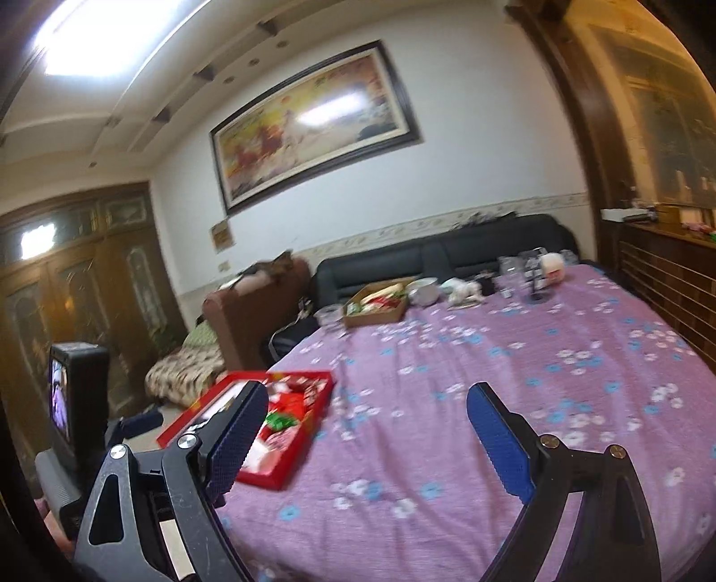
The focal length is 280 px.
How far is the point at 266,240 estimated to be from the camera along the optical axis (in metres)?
2.318

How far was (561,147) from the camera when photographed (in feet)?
4.401

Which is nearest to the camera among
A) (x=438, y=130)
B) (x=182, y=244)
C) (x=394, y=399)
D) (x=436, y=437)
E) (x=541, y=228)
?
(x=436, y=437)

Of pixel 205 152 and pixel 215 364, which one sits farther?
pixel 205 152

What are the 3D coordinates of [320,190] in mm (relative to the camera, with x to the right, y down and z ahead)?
(-361, -926, 2018)

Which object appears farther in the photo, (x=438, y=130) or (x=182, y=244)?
(x=182, y=244)

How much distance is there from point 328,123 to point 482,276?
1.825m

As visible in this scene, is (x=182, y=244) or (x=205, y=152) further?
(x=182, y=244)

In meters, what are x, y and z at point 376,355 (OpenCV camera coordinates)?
(0.022, 0.100, 0.579)

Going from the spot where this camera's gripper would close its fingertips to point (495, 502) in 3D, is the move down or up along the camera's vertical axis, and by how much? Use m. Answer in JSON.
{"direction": "down", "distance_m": 0.148}

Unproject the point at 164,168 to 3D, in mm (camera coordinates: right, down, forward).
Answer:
(-2500, -1741, 2404)

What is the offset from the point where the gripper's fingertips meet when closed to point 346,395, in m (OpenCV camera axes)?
(-0.035, 0.114, 0.332)

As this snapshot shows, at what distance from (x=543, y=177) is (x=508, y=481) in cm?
209.8

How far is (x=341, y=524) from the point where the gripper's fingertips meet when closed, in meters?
0.200

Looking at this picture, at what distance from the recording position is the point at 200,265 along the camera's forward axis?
2687 mm

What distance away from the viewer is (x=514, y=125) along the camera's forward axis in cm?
140.9

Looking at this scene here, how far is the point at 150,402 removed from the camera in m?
2.213

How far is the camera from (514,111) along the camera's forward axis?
1.365 meters

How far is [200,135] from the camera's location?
6.967ft

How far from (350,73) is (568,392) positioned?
2.383 meters

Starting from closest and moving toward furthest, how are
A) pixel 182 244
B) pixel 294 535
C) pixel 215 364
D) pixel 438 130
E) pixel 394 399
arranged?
1. pixel 294 535
2. pixel 394 399
3. pixel 438 130
4. pixel 215 364
5. pixel 182 244

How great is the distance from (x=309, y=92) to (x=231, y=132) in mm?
892

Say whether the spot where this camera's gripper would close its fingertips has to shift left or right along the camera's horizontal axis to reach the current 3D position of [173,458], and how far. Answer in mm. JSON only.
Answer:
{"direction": "left", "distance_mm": 57}

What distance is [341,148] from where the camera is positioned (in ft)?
6.044

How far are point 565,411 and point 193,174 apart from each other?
3345 millimetres

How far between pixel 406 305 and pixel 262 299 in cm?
114.8

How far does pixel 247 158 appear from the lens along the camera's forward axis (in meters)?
2.078
